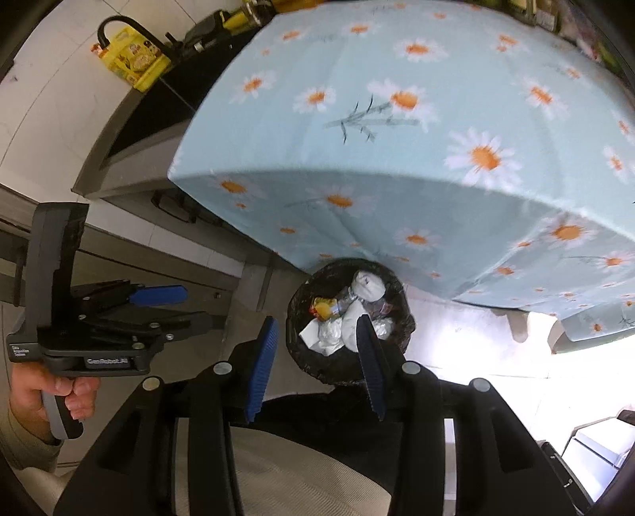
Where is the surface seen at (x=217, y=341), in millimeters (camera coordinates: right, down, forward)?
(-482, 389, 1101)

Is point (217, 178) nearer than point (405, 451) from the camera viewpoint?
No

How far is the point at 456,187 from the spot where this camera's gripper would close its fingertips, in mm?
123

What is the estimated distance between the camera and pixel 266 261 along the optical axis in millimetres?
1147

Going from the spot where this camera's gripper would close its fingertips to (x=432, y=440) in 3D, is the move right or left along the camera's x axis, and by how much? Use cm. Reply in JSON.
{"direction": "right", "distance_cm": 3.0}

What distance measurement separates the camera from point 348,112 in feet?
0.531

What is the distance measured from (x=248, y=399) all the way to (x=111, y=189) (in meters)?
0.462

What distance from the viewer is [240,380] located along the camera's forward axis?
0.074 meters

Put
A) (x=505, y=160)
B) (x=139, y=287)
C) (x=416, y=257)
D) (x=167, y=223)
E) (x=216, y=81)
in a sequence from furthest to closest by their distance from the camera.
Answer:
(x=167, y=223) > (x=216, y=81) > (x=416, y=257) > (x=139, y=287) > (x=505, y=160)

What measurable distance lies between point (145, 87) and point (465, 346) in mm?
1426

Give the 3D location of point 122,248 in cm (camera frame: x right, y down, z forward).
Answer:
(-59.5, -4.5, 58.1)

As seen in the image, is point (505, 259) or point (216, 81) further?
point (216, 81)

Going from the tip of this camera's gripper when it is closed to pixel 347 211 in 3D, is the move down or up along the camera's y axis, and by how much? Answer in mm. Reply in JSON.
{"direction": "up", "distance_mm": 85}

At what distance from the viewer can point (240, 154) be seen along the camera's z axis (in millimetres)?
189

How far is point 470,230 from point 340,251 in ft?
0.865

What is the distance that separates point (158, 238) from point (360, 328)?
81.8 cm

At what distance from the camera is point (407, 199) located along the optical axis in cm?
16.8

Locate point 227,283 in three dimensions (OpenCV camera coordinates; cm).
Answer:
(-41.6, 9.9, 110.6)

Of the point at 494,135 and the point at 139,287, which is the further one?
the point at 139,287

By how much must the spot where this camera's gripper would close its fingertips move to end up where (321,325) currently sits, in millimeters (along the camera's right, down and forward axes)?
(14, 97, 381)

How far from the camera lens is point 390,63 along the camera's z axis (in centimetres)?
16.3

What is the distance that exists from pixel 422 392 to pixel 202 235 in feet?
3.010

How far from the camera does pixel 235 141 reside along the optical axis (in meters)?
0.196

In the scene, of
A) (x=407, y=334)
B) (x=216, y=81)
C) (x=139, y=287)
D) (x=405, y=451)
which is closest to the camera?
(x=405, y=451)

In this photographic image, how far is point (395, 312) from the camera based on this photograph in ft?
1.549

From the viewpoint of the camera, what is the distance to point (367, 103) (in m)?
0.159

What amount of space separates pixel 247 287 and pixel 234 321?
18.3cm
